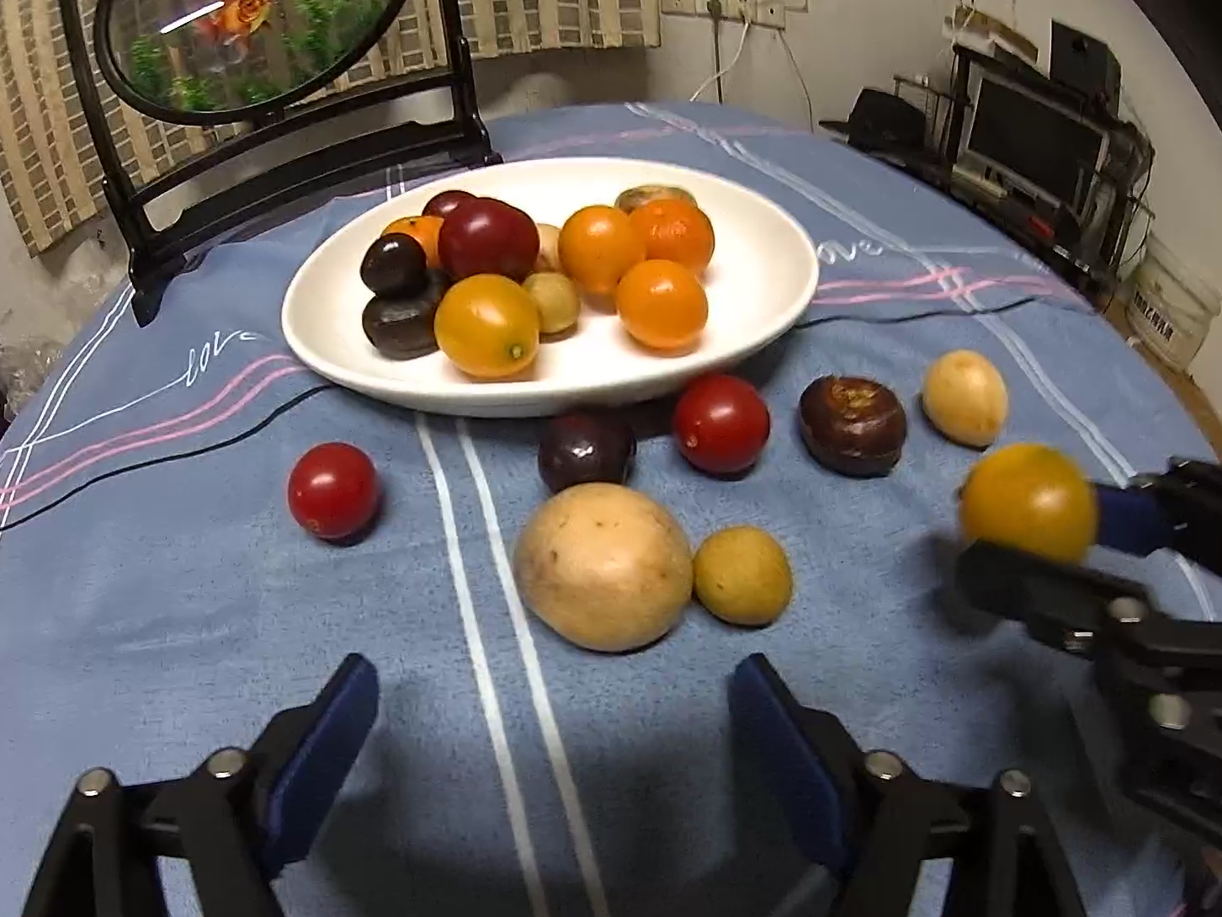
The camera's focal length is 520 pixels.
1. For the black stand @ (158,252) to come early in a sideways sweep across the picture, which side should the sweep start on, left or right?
left
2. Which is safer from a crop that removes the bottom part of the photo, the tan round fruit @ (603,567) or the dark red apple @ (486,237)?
the dark red apple
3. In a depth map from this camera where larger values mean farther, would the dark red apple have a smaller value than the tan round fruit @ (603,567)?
no
